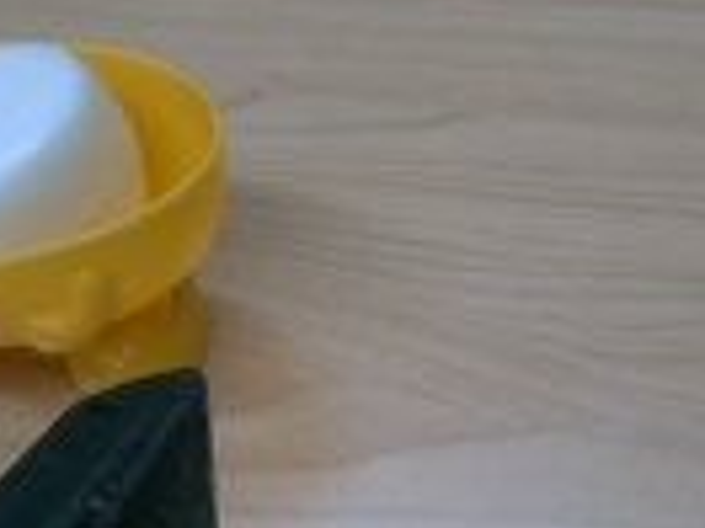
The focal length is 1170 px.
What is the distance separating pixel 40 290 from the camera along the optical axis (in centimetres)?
23.2

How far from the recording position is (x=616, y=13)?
0.34 meters

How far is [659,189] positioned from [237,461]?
120mm

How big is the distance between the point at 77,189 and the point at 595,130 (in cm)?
13.4

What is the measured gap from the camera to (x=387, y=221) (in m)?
0.30

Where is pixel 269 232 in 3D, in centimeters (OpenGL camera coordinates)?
(-2.0, 0.7, -30.4)

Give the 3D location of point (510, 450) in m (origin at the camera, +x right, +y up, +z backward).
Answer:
(0.033, -0.038, -0.234)

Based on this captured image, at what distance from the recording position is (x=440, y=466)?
23.6cm

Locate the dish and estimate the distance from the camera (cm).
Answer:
[8, 306], 23.4 cm

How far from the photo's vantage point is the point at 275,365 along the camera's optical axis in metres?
0.27

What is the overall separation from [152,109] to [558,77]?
11.7 cm

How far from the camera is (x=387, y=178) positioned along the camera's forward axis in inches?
12.15

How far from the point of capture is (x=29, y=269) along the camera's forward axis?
0.23m

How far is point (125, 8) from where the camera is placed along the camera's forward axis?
0.41 meters

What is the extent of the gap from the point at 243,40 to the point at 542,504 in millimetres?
203
